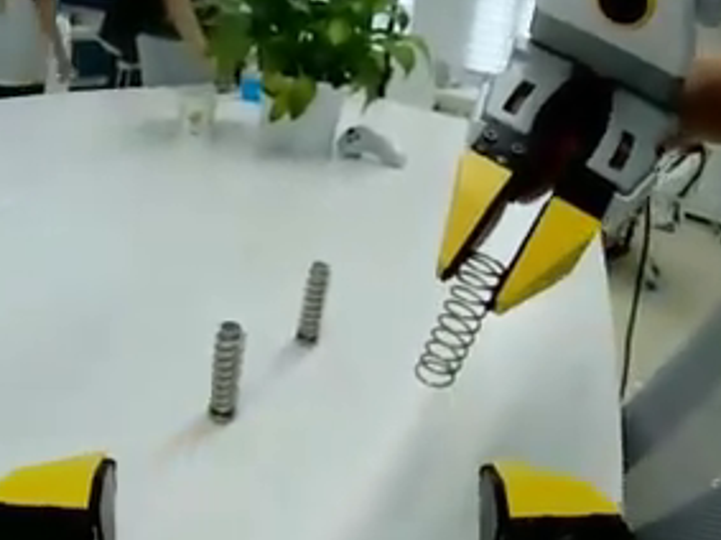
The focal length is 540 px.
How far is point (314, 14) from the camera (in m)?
0.834
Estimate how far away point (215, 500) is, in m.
0.221
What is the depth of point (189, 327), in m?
0.361
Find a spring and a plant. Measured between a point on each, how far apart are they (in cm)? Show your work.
Spring: at (228, 342), depth ≈ 26.2 cm
Plant: at (312, 31), depth ≈ 84.2 cm
Difference in the image plane ≈ 36.6 cm
Depth difference = 84.2 - 26.2 = 58.0 cm
Total distance = sqrt(difference in the image plane^2 + depth difference^2) = sqrt(36.6^2 + 58.0^2) = 68.6 cm
